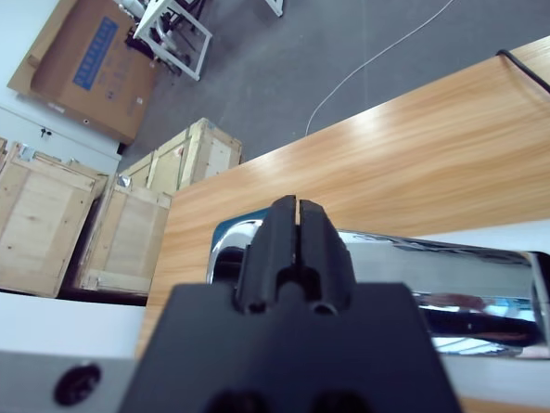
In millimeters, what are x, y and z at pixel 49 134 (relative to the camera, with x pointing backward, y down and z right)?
(-3654, -916, -2859)

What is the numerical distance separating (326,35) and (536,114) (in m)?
1.967

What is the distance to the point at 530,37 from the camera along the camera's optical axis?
1.044 m

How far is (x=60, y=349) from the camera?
68.4 cm

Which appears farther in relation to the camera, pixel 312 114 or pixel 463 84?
pixel 312 114

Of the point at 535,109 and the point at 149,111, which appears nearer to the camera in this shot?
the point at 535,109

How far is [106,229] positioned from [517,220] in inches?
43.91

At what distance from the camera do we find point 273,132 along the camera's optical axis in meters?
1.994

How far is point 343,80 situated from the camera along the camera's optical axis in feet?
5.554

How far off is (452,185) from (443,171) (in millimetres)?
26

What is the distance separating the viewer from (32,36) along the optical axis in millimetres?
3540

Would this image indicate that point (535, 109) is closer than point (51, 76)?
Yes

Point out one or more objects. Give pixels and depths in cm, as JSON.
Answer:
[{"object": "cardboard box", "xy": [89, 61], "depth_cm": 381.5}, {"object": "wooden table", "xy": [468, 133], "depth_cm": 37.8}]

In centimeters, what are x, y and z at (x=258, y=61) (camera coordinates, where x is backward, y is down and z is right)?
(-251.8, -128.4, -14.5)

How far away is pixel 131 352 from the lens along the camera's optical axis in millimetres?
789

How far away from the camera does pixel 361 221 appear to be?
441mm

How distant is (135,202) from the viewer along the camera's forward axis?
1102 mm

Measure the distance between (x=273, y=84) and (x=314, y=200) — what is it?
6.378 feet
